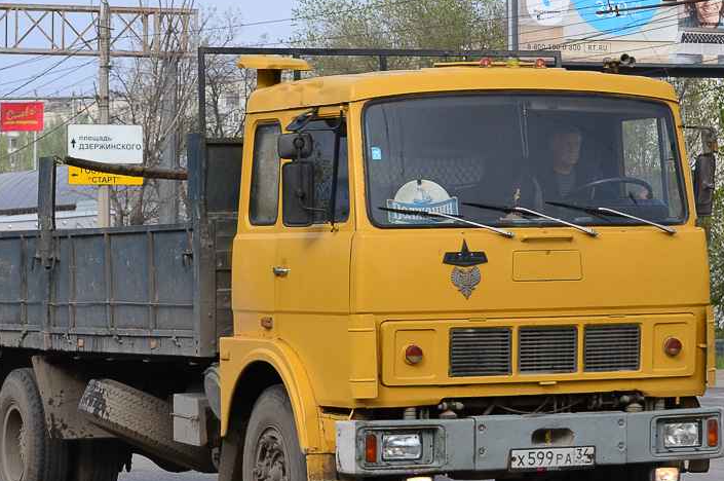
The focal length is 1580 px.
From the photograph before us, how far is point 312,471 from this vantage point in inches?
308

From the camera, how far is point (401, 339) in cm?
769

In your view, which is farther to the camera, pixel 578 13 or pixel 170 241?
pixel 578 13

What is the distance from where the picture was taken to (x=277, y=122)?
8650 millimetres

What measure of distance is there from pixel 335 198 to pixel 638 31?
2766 centimetres

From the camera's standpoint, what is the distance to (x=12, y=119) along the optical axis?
48054 millimetres

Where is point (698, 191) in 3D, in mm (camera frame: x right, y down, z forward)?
(1809, -262, 8497)

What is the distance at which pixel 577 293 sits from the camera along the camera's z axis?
26.0 feet

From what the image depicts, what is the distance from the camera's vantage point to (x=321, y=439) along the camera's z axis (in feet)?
25.7

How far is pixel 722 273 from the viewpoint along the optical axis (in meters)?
34.6

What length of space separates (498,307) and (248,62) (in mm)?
2278

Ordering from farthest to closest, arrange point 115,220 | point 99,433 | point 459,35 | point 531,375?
point 459,35 > point 115,220 > point 99,433 > point 531,375

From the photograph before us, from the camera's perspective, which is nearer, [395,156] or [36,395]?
[395,156]

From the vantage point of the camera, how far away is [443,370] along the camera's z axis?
7732 mm

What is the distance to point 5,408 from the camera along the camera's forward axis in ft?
36.8

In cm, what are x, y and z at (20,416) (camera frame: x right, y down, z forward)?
(-238, 122, 1103)

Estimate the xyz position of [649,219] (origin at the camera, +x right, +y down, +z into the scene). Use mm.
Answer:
(1490, -109, 8203)

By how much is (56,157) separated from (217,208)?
6.65ft

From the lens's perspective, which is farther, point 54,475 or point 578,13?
point 578,13

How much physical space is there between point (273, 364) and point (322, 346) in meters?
0.39

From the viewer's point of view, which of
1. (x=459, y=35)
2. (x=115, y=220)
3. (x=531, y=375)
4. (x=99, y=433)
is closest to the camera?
(x=531, y=375)

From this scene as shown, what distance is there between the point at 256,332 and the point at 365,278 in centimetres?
105

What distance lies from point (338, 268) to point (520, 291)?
90 centimetres
